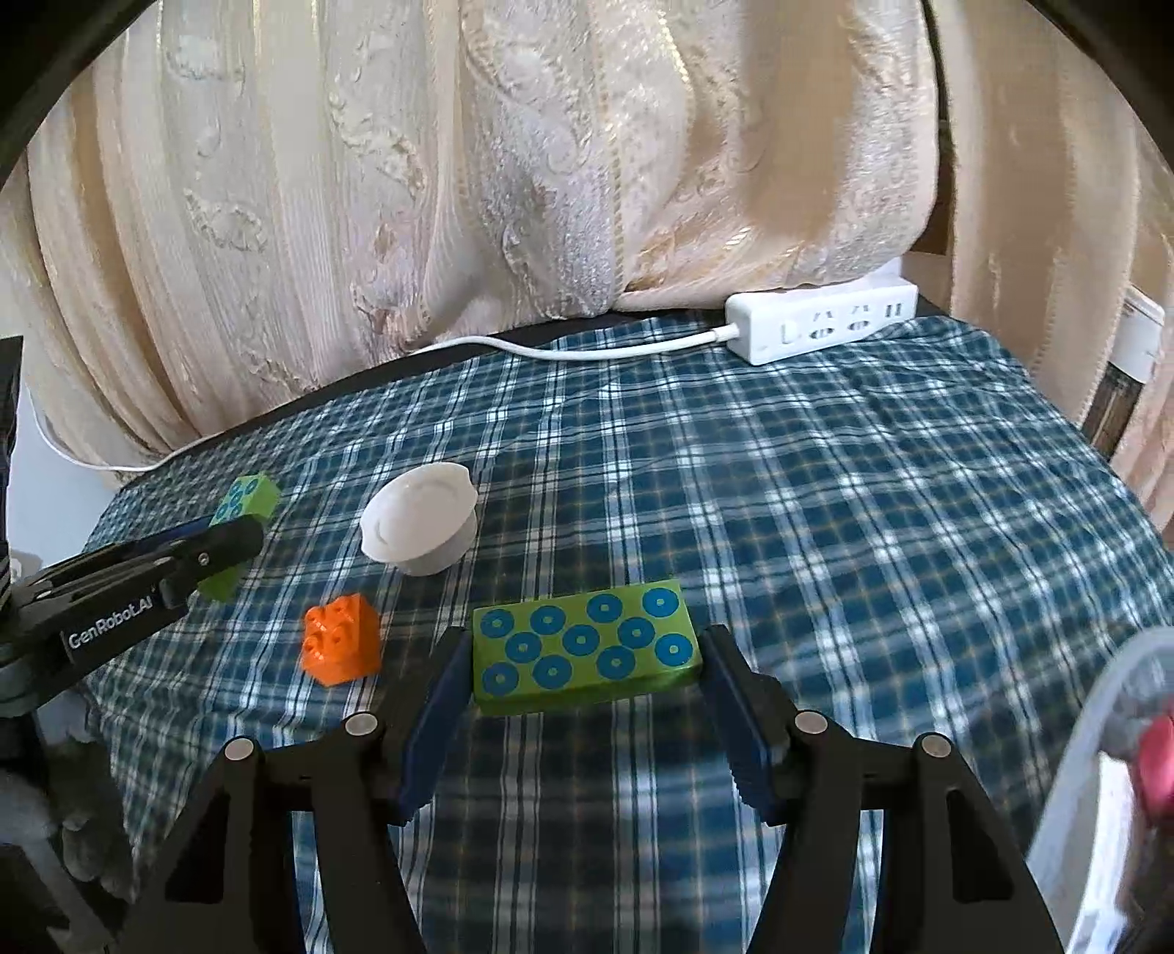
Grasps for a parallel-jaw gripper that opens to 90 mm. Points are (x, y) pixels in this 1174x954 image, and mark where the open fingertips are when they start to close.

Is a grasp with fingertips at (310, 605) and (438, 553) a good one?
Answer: No

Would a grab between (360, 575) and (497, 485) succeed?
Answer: Yes

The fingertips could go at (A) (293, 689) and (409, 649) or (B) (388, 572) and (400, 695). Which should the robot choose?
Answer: A

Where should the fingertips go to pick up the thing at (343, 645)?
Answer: [[285, 666], [420, 618]]

